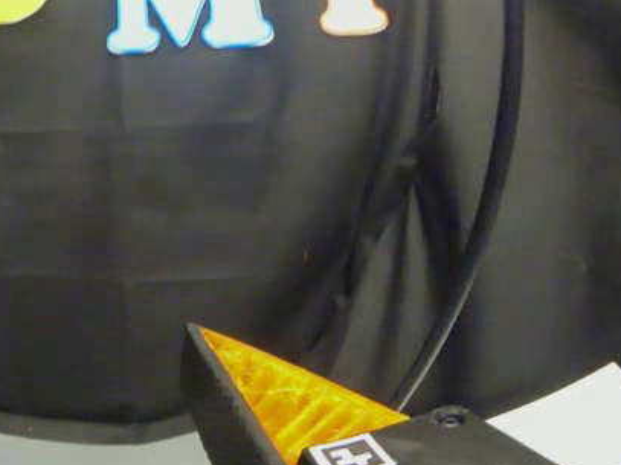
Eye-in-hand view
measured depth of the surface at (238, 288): 114 cm
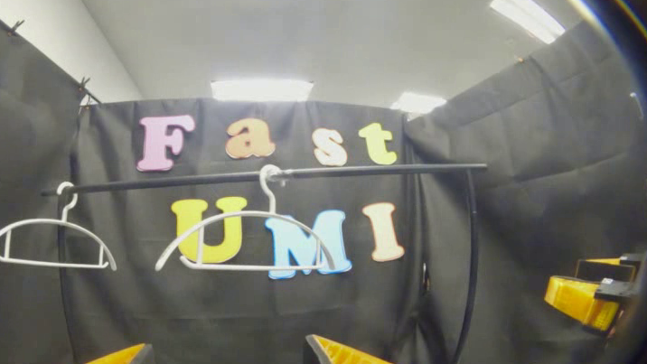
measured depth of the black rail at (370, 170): 56 cm
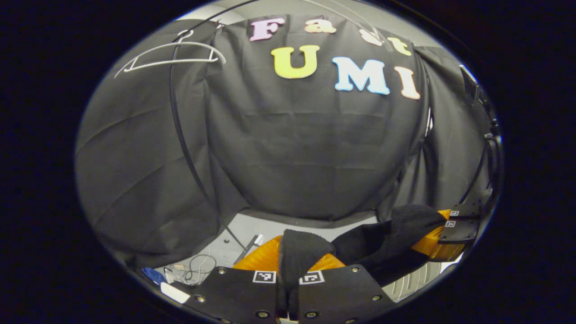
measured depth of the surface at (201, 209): 88 cm
